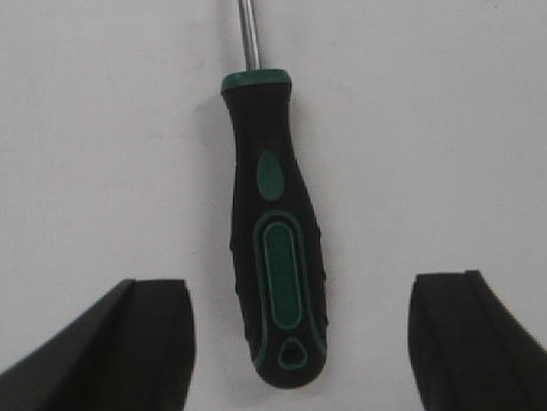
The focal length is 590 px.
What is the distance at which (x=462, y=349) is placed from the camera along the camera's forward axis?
8.7 cm

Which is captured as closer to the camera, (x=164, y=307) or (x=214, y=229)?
(x=164, y=307)

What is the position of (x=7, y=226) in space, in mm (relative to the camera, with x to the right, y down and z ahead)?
(-98, 7, 225)

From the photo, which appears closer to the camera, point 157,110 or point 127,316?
point 127,316

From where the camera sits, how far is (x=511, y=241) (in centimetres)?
23.8

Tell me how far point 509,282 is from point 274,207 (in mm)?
109

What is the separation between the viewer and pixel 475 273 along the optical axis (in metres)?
0.105

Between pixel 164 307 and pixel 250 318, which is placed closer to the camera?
pixel 164 307

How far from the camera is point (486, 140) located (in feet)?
0.768

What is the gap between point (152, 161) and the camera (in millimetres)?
226

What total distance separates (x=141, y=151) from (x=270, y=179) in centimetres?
5.7

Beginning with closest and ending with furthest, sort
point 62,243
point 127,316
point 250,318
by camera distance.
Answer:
point 127,316, point 250,318, point 62,243

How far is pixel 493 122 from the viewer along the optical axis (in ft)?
0.767

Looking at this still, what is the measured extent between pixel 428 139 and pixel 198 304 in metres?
0.111

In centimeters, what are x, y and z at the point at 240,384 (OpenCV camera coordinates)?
(-1.2, 6.9, 23.5)

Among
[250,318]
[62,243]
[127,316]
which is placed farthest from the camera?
[62,243]

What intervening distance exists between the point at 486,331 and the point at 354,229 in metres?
0.143

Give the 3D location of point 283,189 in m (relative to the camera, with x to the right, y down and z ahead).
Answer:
(0.003, -0.005, 0.198)

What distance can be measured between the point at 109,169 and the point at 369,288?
0.111 metres

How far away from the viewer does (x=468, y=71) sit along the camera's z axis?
0.231 metres

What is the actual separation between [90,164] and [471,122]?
150mm

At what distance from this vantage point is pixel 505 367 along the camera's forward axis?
3.25 inches

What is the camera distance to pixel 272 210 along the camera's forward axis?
0.647 ft
